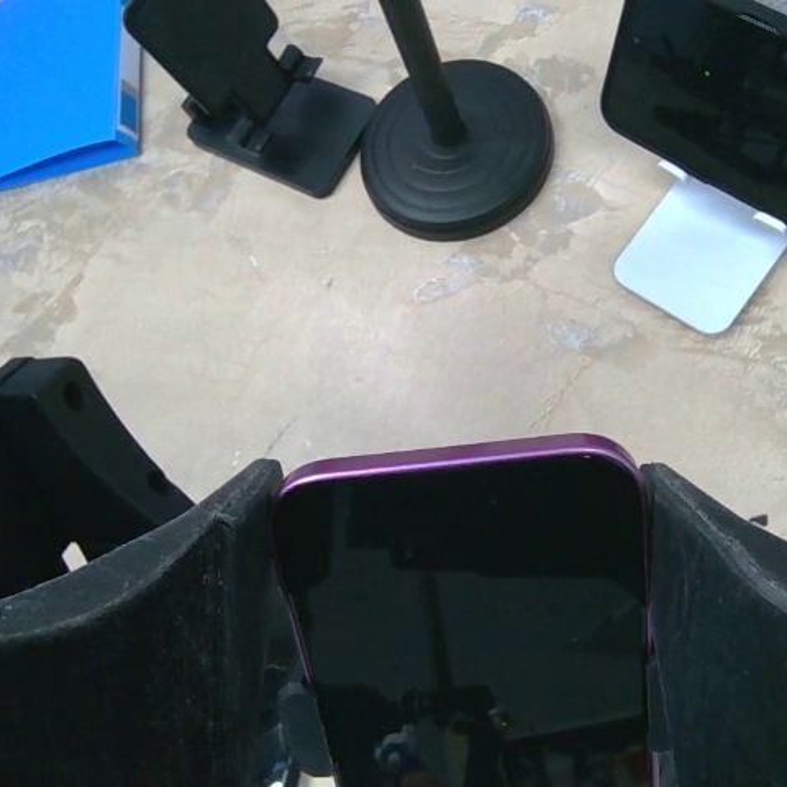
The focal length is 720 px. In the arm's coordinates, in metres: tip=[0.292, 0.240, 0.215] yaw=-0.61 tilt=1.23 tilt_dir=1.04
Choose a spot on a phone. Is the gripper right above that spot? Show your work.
Phone: at (786, 115)
Spot straight below the gripper: (466, 477)
Gap right in the image ≈ 0.104 m
Gap up in the image ≈ 0.165 m
Image right, in the arm's axes = (cos(yaw), sin(yaw)) = (cos(-0.61), sin(-0.61)) = (0.820, -0.573)
Image up, in the arm's axes = (-sin(yaw), cos(yaw)) = (0.573, 0.820)
Move = gap right × image right + gap up × image up = 0.104 × (0.820, -0.573) + 0.165 × (0.573, 0.820) = (0.180, 0.076) m
Goal = tip + move = (0.292, 0.240) + (0.180, 0.076) = (0.472, 0.316) m
Length of the move = √(0.180² + 0.076²) = 0.195 m
Lined up (within 0.02 m)? 0.195 ≥ 0.02, so no
